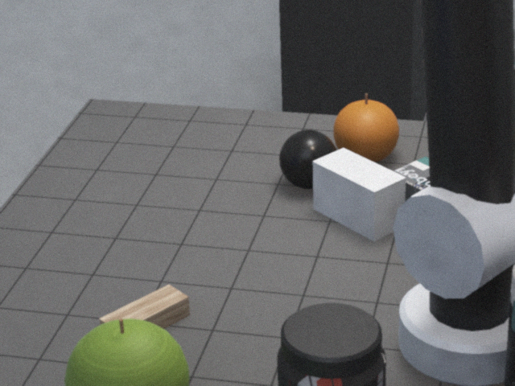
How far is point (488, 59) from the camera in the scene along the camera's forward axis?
0.785 m

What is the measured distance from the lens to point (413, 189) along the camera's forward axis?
1.049 meters

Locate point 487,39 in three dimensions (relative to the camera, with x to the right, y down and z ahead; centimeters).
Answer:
(14.2, -9.5, 78.0)

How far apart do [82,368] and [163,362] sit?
52 millimetres

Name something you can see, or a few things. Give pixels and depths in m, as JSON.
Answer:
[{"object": "ball", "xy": [303, 156], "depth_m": 1.099}, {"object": "block", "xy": [357, 193], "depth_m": 1.044}]

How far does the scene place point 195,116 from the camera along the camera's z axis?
4.179 ft

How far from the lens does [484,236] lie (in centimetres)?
81.4

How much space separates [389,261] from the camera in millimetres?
1020

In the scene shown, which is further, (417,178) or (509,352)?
(417,178)

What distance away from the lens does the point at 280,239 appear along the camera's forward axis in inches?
41.62

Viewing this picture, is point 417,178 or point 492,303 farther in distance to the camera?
point 417,178

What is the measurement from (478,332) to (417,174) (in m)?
0.223

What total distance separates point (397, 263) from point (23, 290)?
0.300 meters

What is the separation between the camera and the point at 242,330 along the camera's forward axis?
3.097 feet

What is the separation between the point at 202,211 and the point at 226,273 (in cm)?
10.3

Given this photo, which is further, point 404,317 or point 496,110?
point 404,317

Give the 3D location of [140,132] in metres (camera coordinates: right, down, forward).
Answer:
(-0.116, -0.060, 1.246)

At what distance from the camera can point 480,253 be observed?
81.3cm
